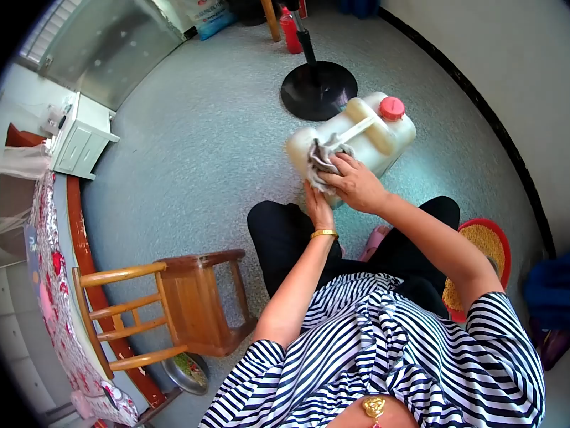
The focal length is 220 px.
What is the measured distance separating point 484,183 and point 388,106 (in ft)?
2.421

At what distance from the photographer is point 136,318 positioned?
1.845 feet

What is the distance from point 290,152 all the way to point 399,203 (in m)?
0.268

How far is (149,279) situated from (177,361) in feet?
1.612

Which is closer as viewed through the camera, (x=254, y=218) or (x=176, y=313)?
(x=254, y=218)

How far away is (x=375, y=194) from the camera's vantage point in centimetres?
37.4

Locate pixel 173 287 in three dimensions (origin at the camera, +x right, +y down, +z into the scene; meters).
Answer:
(-0.404, 0.256, 0.677)

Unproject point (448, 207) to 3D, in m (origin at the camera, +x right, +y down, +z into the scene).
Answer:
(0.440, -0.020, 0.469)

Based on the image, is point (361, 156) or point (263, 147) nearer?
point (361, 156)

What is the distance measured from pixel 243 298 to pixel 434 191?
0.930 metres

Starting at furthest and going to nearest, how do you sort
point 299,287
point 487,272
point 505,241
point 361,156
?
1. point 505,241
2. point 361,156
3. point 299,287
4. point 487,272

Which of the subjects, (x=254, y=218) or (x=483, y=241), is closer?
(x=254, y=218)

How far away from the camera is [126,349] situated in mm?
807

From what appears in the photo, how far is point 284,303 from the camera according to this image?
1.170 ft

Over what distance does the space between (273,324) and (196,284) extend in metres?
0.416

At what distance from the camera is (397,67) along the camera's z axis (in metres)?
0.796

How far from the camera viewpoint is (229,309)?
2.997 feet

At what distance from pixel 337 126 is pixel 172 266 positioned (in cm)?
66.6

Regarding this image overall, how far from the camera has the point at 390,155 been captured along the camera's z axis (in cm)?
48.2

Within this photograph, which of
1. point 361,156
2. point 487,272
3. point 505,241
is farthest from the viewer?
point 505,241

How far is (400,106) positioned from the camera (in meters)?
0.431

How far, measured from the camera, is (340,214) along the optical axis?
2.792ft

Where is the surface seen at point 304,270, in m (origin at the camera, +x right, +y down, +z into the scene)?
(0.035, 0.103, 0.393)
